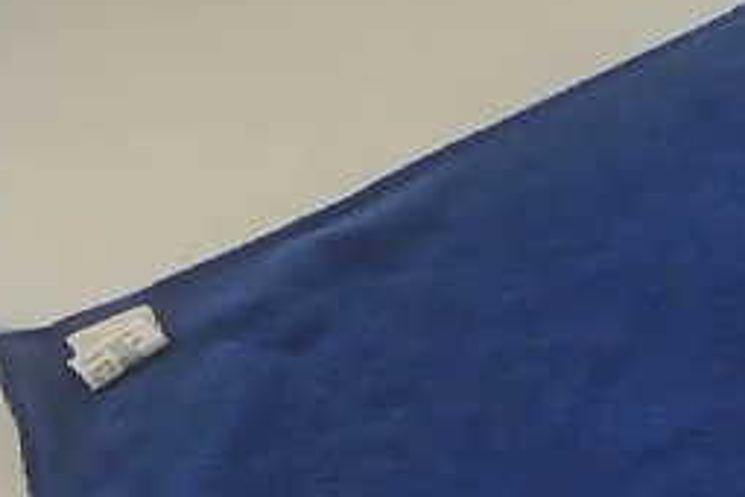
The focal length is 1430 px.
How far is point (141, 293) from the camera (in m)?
0.437
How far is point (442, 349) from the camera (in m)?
0.408
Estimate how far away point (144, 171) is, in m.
0.471
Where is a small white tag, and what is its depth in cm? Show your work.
Pixel: (130, 337)
Opposite edges: (75, 367), (157, 322)
Span in the image = sqrt((157 - 75)^2 + (367 - 322)^2) = 94 px
Physical span ≈ 2.7 cm
Distance from the camera = focal length * physical span / span in the image = 1430 * 2.7 / 94 = 41.1 cm
